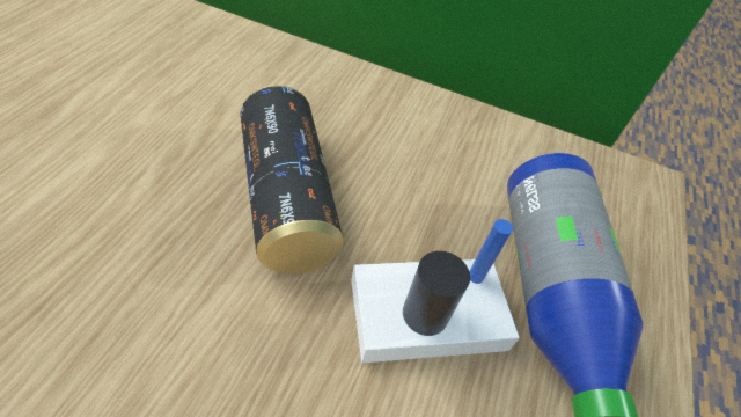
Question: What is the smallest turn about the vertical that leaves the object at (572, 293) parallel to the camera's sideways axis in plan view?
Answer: 86 degrees

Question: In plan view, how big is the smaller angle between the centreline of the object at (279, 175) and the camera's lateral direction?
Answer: 76 degrees

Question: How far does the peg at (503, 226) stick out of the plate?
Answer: 5 cm

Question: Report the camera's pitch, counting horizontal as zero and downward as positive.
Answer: 50 degrees

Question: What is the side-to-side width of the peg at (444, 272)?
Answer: 3 cm

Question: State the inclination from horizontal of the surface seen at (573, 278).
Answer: 30 degrees

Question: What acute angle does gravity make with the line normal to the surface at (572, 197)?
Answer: 9 degrees

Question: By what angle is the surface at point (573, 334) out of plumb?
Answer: 38 degrees

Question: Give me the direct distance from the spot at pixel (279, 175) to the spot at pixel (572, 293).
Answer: 18 cm

